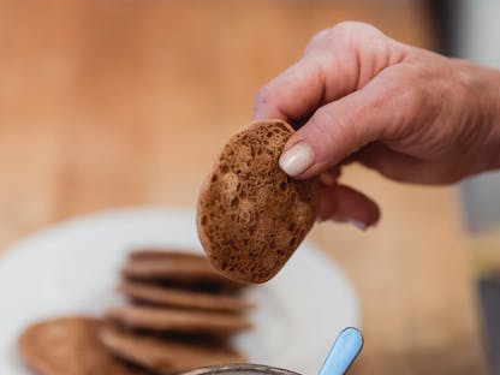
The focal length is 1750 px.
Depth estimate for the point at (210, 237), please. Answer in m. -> 0.809 metres
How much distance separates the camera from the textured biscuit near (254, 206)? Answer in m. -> 0.815 metres
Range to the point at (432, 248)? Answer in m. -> 1.109 metres
